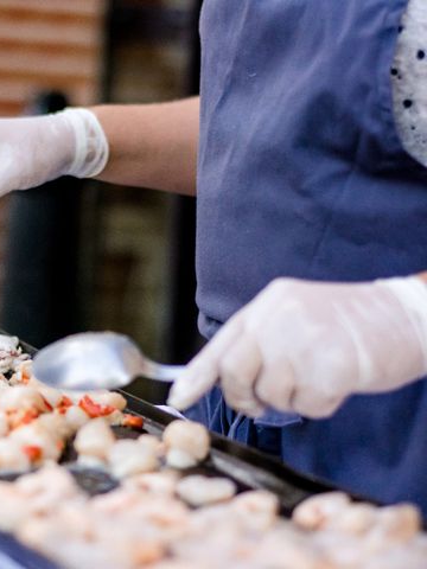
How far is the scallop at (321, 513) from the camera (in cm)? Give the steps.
Edge pixels: (298, 526), (341, 492)
Real size parallel to the image plane ~ 4.3 cm
Size in pixels = sqrt((341 - 298)**2 + (526 - 492)**2) = 55 px
Focal length ~ 1980 px
Distance from the camera = focal length * real size / size in pixels = 1980 * 4.3 / 55 = 154.8 cm
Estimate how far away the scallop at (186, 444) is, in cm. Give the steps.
Edge pixels: (185, 419), (185, 469)
Real size parallel to the image plane ~ 4.2 cm
Size in pixels = 469 - 419 = 50 px
Distance from the camera = focal length * real size / size in pixels = 1980 * 4.2 / 50 = 166.3 cm
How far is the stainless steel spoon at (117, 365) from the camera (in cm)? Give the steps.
Edge pixels: (34, 377), (183, 366)
Real size parallel to the image plane ~ 12.5 cm
Size in pixels = sqrt((183 - 34)**2 + (377 - 366)**2) = 149 px
Distance from the camera = focal length * real size / size in pixels = 1980 * 12.5 / 149 = 166.1 cm
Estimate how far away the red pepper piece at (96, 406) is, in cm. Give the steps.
Edge pixels: (79, 401), (111, 414)
Real size parallel to the image plane ~ 3.1 cm
Size in pixels = sqrt((111 - 79)**2 + (414 - 401)**2) = 35 px
Distance from the camera = focal length * real size / size in pixels = 1980 * 3.1 / 35 = 175.4 cm
